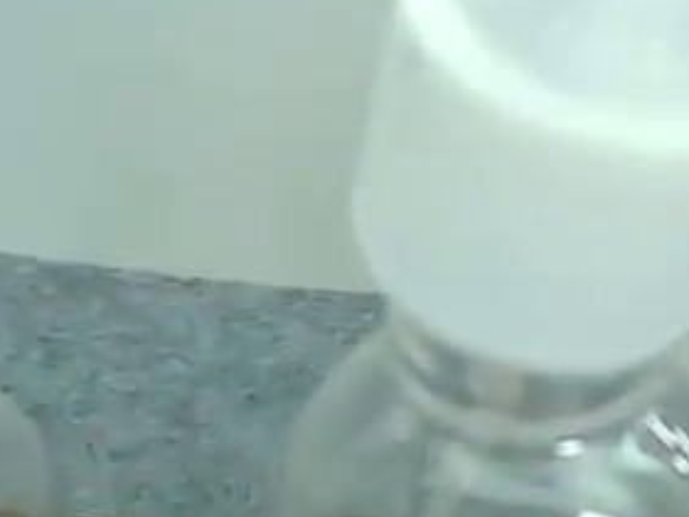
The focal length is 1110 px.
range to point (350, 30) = 0.242 metres.
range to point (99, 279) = 0.293 metres.
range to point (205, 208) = 0.279 metres.
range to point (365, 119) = 0.252 metres.
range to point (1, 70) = 0.277 metres.
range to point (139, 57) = 0.263 metres.
